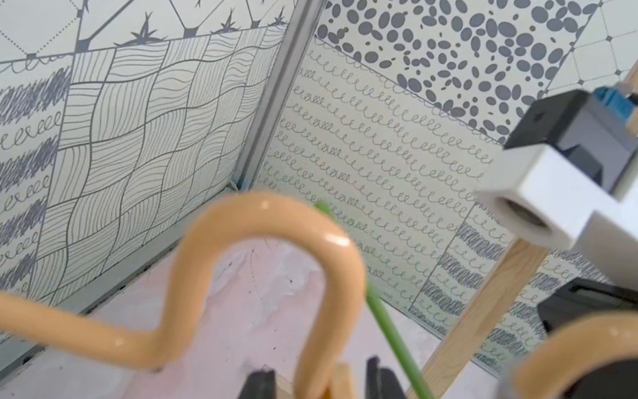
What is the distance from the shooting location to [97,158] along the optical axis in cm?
41.9

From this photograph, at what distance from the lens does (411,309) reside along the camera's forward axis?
78.3 centimetres

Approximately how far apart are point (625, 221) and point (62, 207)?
0.41 m

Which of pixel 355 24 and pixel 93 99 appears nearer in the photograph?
pixel 93 99

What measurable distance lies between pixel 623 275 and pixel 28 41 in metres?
0.35

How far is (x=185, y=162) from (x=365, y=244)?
0.33 m

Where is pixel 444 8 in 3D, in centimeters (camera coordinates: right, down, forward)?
(16.9, -24.2, 59.7)

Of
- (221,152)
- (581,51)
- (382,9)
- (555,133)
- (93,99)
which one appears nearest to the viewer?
(555,133)

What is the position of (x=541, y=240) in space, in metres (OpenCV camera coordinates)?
(0.083, 0.013, 0.175)

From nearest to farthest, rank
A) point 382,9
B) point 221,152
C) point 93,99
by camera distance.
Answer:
point 93,99, point 382,9, point 221,152

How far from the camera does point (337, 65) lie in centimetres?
68.3

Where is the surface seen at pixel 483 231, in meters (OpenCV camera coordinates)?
(0.240, 0.039, 0.688)

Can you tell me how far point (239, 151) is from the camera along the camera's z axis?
0.75 meters

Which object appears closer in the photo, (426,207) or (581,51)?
(581,51)

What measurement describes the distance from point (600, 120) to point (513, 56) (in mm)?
482

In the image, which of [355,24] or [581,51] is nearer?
[581,51]

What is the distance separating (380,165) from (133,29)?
431mm

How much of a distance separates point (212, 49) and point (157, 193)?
181 millimetres

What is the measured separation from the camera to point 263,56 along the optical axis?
0.64 metres

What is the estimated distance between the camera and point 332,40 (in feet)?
2.21

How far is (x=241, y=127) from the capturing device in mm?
707

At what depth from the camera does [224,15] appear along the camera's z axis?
1.580ft

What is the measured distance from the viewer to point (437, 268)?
738 millimetres
